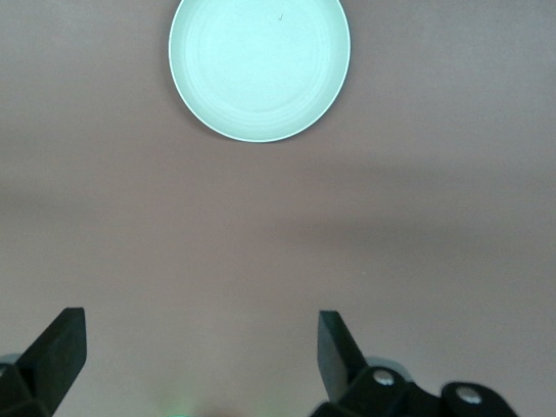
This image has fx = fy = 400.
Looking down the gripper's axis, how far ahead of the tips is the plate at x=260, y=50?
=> 366 mm
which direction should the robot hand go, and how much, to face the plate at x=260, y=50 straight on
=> right: 51 mm and up: 179 mm
